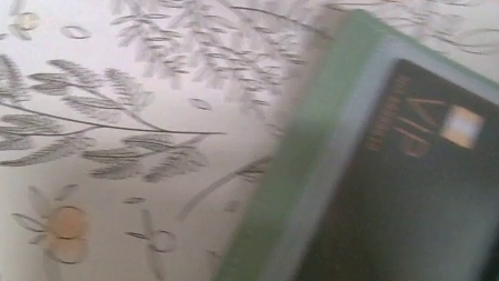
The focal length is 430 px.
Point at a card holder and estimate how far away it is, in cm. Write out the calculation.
Pixel: (293, 164)
Endpoints: (270, 164), (498, 272)
Size in pixels = √((498 - 270)² + (272 - 164)²) = 252 px
True size ≈ 7.6 cm
Distance = focal length · true size / size in pixels = 430 · 7.6 / 252 = 13.0 cm
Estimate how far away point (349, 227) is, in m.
0.13
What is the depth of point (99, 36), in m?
0.14
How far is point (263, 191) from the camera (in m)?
0.13
